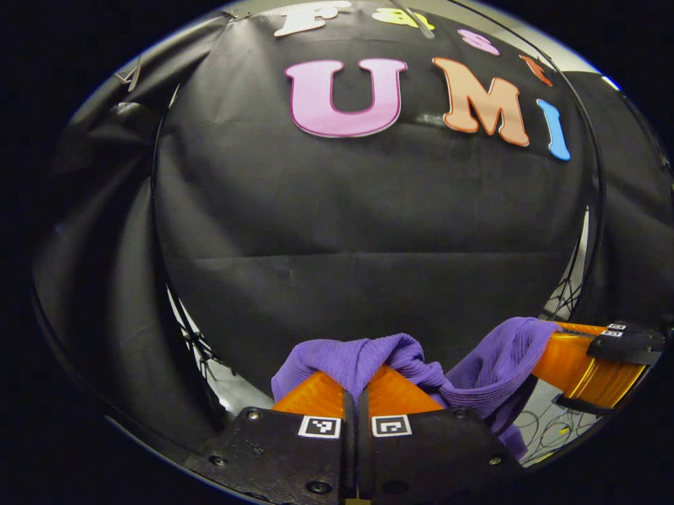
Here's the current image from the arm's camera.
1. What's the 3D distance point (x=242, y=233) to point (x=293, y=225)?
My estimate is 108 mm.
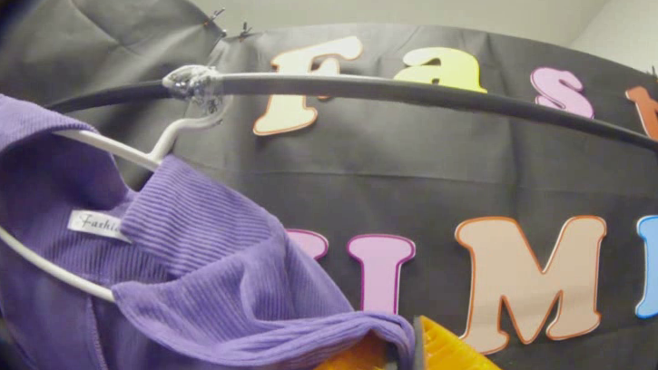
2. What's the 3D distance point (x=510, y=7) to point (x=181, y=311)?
My estimate is 2480 mm.
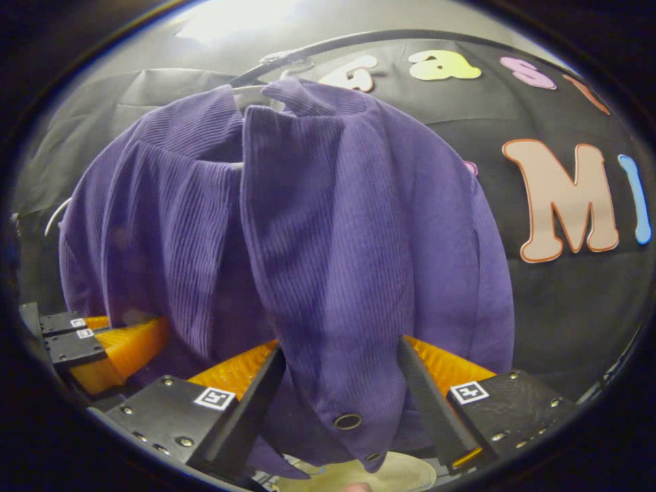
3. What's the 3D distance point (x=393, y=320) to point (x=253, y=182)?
My estimate is 122 mm.
